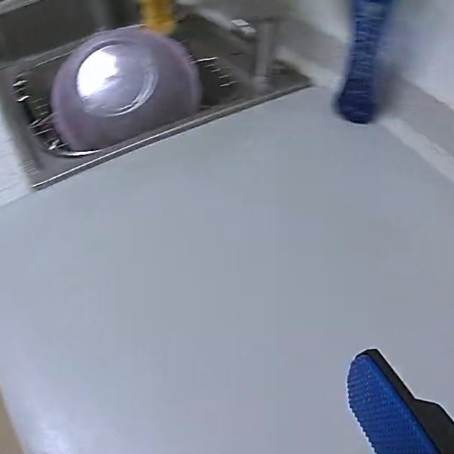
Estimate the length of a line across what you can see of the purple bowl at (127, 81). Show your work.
Real size ≈ 20.7 cm
Edge pixels: (51, 109), (190, 57)
Apparent size = sqrt((190 - 51)^2 + (109 - 57)^2) = 148 px
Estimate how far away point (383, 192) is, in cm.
42.0
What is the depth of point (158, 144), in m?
0.503
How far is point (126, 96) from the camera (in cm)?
53.1
